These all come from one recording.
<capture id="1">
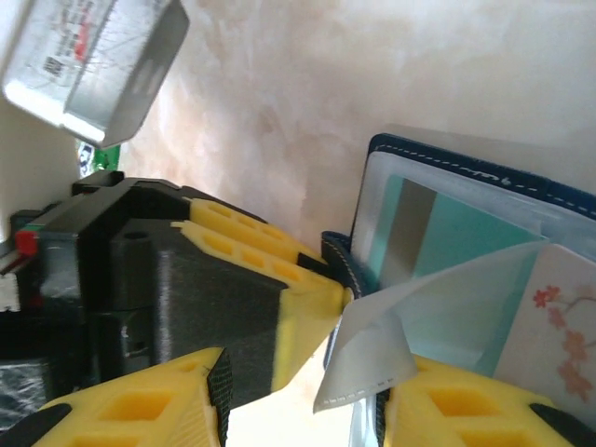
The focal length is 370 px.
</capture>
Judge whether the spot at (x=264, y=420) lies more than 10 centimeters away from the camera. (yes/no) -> Yes.
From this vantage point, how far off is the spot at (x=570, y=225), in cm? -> 8.4 centimeters.
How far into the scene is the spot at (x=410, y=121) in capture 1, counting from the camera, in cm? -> 11.8 centimeters.
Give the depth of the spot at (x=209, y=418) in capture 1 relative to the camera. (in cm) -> 7.6 centimeters.
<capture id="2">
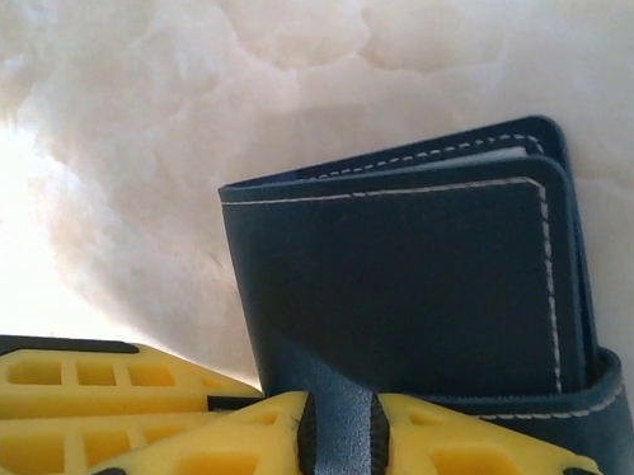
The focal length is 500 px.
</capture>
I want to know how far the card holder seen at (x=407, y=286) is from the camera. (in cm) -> 8.6 centimeters.
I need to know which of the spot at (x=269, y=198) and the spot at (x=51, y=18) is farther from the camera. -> The spot at (x=51, y=18).
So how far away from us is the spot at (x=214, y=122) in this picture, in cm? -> 13.2 centimeters.
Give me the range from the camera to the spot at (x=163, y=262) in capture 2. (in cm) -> 15.6 centimeters.
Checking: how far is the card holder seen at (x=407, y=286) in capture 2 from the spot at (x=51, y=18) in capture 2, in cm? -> 15.1 centimeters.
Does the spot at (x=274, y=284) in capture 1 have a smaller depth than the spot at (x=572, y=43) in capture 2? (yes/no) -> No.
